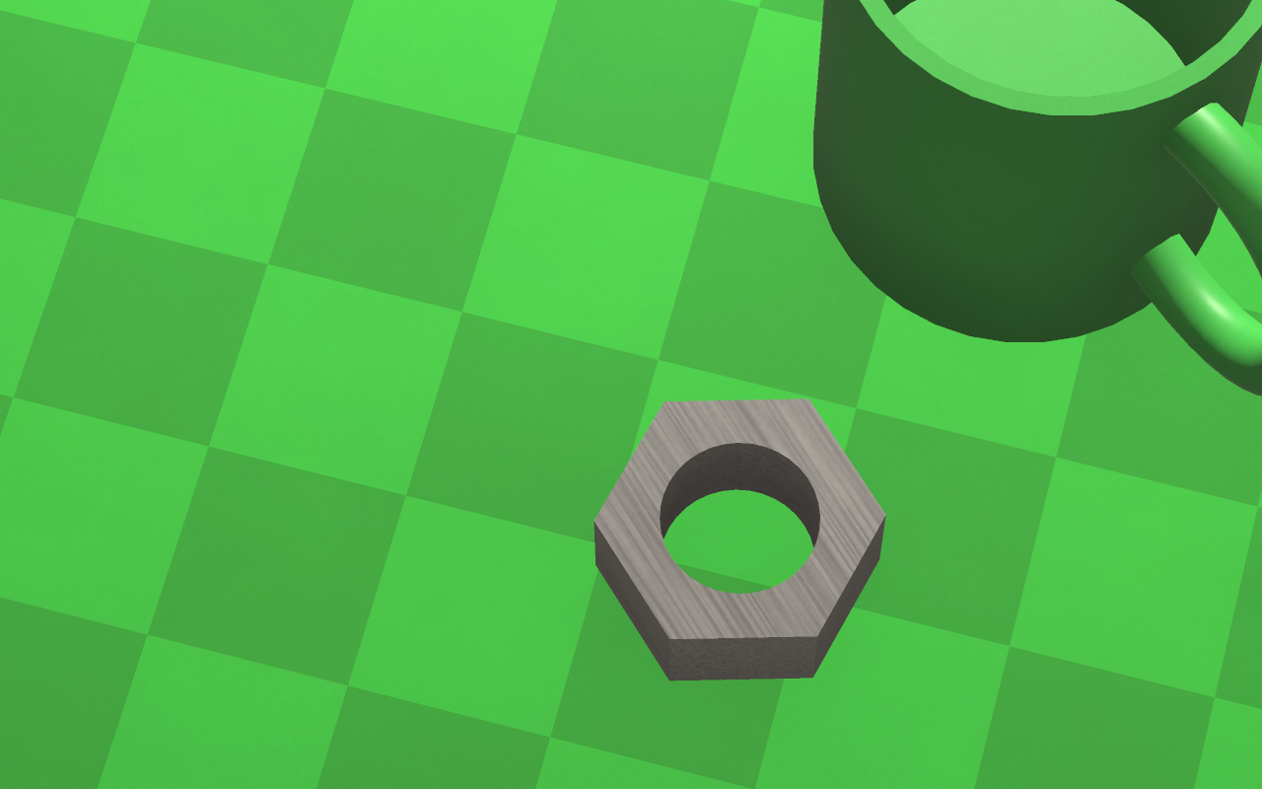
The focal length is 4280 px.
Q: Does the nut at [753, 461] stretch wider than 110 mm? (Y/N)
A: N.
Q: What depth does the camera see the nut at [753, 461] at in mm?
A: 662 mm, roughly.
